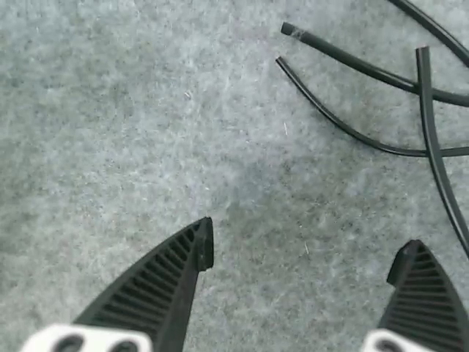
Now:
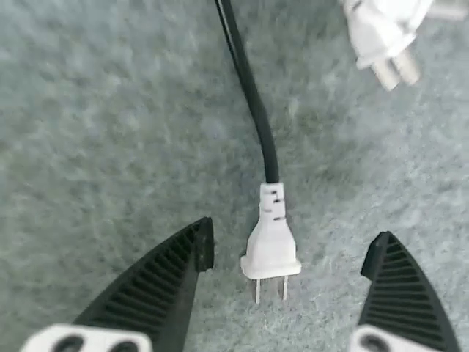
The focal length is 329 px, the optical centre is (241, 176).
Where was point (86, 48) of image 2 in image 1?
[320, 206]
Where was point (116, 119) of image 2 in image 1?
[345, 261]
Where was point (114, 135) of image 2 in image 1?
[344, 275]
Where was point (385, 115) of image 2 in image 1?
out of view
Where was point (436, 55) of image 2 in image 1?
out of view
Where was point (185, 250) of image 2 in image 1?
on the gripper
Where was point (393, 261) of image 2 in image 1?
on the gripper
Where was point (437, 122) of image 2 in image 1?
out of view
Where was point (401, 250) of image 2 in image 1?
on the gripper
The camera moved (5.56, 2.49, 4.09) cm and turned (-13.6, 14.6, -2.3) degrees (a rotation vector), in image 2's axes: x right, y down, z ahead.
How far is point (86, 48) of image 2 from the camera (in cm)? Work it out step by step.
Same point in image 1: (320, 206)
Lens distortion: small
With the camera's turn undone = (320, 206) rotated by (13.6, -14.6, 2.3) degrees = (235, 129)
Disparity in x = 235 - 86 = 149 px
Pixels from centre = 235 - 241 = -6 px
Depth = (focal length · move right - pixels from centre · move ahead) / disparity = (329 · 5.56 - (-6) · 4.09) / 149 = (1829.24 - (-24.54)) / 149 = 1853.78 / 149 = 12.4 cm
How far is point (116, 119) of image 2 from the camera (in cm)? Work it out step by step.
Same point in image 1: (345, 261)
Lens distortion: small
With the camera's turn undone = (345, 261) rotated by (13.6, -14.6, 2.3) degrees = (254, 181)
Disparity in x = 254 - 116 = 138 px
Pixels from centre = 254 - 241 = 13 px
Depth = (focal length · move right - pixels from centre · move ahead) / disparity = (329 · 5.56 - 13 · 4.09) / 138 = (1829.24 - 53.17) / 138 = 1776.07 / 138 = 12.9 cm
